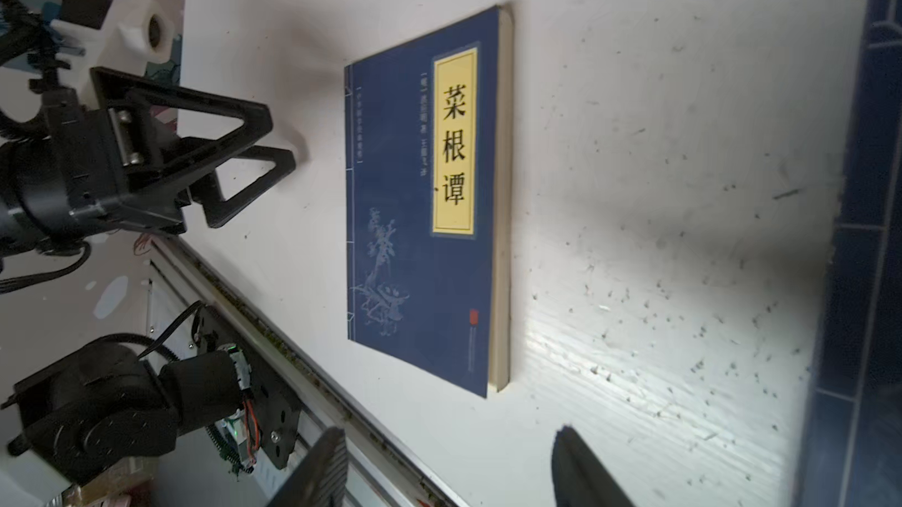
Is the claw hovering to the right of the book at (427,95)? yes
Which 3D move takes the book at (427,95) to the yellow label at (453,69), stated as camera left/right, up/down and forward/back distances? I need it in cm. 1.5 cm to the right / 0.8 cm up / 1.4 cm back
